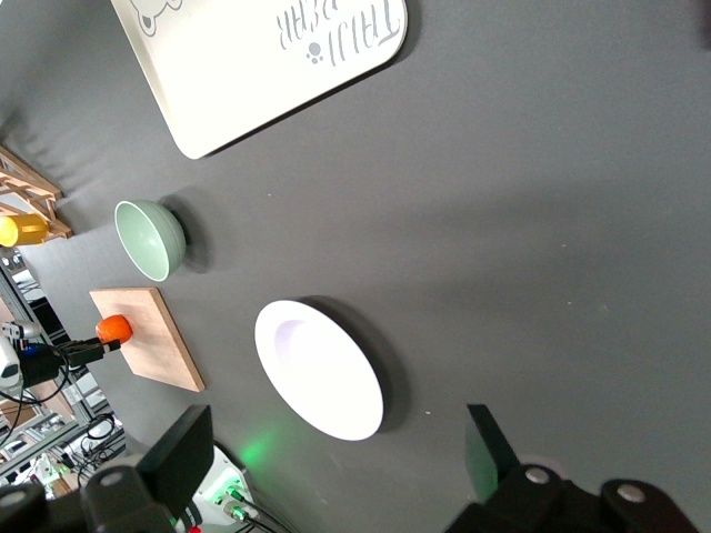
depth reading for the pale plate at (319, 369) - 24.0 in
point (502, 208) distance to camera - 14.4 in
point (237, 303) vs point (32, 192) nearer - point (237, 303)
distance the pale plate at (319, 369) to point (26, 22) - 29.0 in
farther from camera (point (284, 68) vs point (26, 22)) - point (26, 22)
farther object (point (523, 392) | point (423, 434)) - point (423, 434)
